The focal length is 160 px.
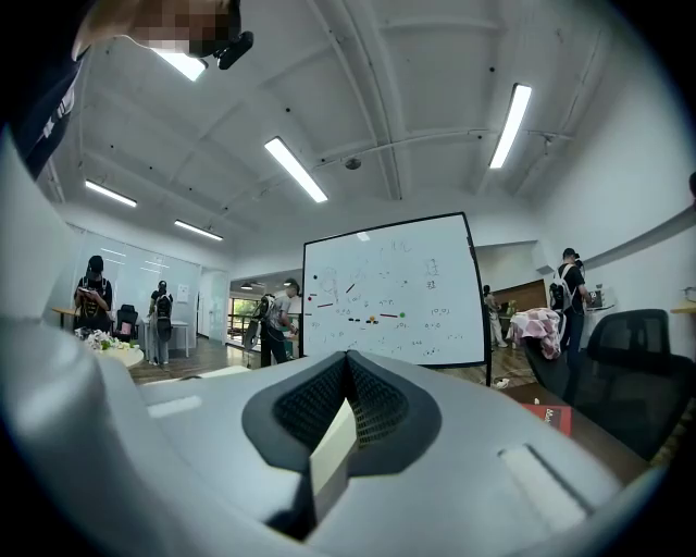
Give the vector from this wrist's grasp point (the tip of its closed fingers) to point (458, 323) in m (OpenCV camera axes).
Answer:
(0.617, 0.225, 0.692)

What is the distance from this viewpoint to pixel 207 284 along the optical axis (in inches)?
178.47

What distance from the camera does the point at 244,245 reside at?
4659 mm

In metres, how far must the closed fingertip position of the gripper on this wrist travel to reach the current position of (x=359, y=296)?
0.971

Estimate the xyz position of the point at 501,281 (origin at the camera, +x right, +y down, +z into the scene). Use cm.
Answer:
(389.6, 19.1, 330.1)

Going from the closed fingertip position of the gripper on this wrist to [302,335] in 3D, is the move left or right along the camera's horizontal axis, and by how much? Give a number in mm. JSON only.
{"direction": "left", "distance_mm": 342}

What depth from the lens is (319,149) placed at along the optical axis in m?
2.382

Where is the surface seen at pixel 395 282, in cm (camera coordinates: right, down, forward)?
(28.7, 5.3, 99.5)

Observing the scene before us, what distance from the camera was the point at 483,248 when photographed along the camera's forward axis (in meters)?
2.670

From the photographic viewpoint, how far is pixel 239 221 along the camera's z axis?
4.085 metres

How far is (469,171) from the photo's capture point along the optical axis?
2499 mm

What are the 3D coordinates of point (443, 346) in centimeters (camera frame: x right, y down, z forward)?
(52.8, 40.8, 80.5)

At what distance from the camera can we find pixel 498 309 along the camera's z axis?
343.6cm

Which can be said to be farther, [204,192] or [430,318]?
[204,192]

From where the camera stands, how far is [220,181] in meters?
2.764

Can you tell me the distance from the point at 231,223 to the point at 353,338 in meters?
4.840

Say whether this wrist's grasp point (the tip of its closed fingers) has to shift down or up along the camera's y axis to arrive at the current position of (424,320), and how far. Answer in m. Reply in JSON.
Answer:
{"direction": "down", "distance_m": 0.215}

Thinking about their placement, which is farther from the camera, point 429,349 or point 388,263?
point 388,263

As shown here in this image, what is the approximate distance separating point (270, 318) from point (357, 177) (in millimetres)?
2983

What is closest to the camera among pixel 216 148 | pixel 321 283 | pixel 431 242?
pixel 431 242

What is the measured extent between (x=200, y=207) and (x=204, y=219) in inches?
28.00

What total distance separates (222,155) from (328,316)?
3490 millimetres

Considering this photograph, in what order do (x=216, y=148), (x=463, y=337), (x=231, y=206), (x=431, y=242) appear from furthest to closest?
(x=231, y=206)
(x=216, y=148)
(x=431, y=242)
(x=463, y=337)

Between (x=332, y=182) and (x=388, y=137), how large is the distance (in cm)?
147.7

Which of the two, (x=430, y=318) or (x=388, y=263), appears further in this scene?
(x=388, y=263)

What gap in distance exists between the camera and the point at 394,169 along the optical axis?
253.7 centimetres

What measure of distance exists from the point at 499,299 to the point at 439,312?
461.0cm
